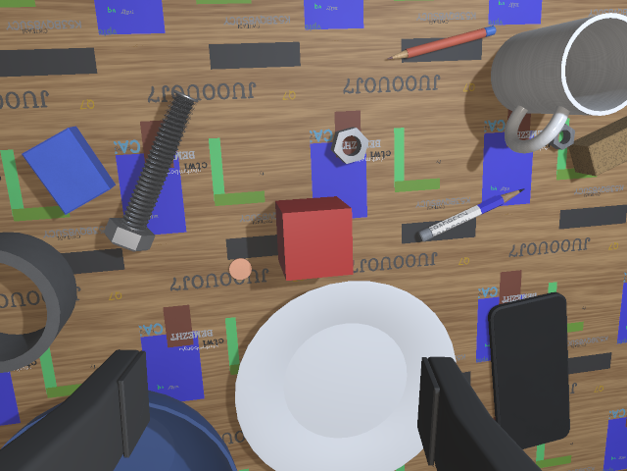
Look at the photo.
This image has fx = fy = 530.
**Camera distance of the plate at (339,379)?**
48.2 cm.

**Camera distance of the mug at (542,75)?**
37.4 cm.

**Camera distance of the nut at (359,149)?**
42.9 cm.

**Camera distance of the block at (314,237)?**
39.5 cm.

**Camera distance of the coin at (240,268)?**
44.3 cm.

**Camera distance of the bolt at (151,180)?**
39.2 cm.

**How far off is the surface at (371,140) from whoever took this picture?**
43.8 cm.

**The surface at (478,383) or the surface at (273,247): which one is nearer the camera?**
The surface at (273,247).

